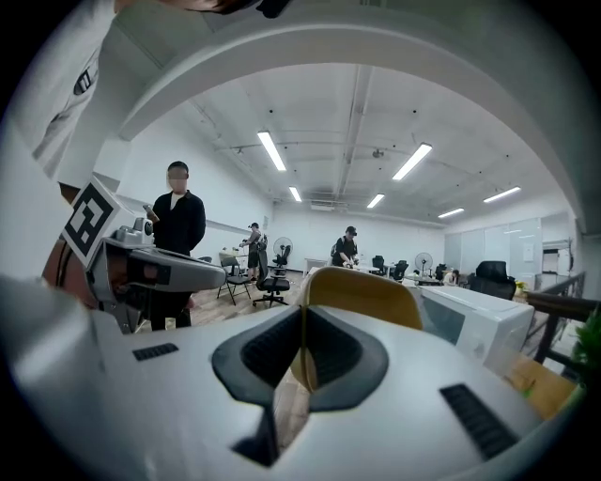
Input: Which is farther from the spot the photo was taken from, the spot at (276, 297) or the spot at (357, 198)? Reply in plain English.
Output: The spot at (357, 198), I'd say.
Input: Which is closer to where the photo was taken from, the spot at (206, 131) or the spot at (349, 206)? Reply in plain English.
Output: I'd say the spot at (206, 131).
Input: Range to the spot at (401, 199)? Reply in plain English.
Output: It's 17.0ft away.
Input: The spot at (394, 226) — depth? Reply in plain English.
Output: Depth: 17.7ft.
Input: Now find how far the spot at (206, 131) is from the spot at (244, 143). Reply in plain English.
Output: 3.0ft or so.
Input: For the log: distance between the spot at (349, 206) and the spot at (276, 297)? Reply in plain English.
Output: The distance is about 14.6ft.
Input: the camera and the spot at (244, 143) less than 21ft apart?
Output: Yes
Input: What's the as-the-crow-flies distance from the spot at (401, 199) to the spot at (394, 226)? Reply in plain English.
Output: 3.9ft
